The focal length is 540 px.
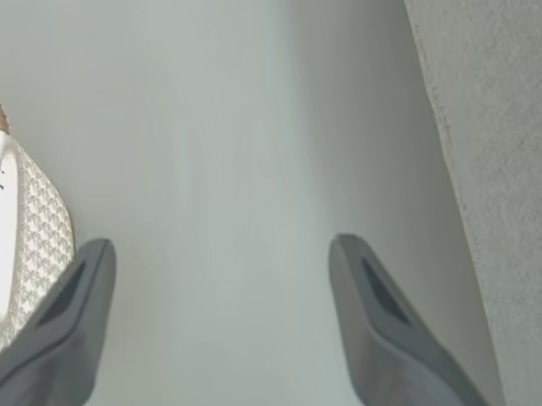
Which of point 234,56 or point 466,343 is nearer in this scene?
point 466,343

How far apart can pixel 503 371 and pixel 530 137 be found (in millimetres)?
112

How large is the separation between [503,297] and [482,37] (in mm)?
105

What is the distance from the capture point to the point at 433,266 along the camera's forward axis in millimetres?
389

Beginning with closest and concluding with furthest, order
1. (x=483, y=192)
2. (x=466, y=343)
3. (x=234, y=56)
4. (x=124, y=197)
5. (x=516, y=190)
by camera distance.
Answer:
(x=516, y=190) → (x=483, y=192) → (x=466, y=343) → (x=124, y=197) → (x=234, y=56)

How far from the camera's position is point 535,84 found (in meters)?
0.189

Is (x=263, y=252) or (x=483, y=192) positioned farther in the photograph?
(x=263, y=252)

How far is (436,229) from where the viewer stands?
1.311 feet

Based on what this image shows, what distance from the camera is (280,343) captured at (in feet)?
1.232

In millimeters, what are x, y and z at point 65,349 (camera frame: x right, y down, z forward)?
(-31, 22, 77)

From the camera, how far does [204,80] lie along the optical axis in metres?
0.464

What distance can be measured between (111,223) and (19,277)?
159 mm

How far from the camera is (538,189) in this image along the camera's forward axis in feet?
0.640

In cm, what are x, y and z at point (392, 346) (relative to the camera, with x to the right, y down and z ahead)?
(1.8, 2.2, 8.3)

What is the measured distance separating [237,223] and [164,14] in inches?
8.56

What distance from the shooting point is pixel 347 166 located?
42.4cm

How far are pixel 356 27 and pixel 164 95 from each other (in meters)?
0.168

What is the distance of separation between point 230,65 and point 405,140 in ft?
0.515

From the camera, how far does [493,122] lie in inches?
8.75

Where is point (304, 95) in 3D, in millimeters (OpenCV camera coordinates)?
(26, -86, 450)

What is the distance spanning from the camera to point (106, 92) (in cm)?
46.8

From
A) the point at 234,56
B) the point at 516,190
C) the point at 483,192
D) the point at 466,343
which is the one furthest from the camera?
the point at 234,56

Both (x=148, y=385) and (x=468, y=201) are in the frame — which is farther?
(x=148, y=385)
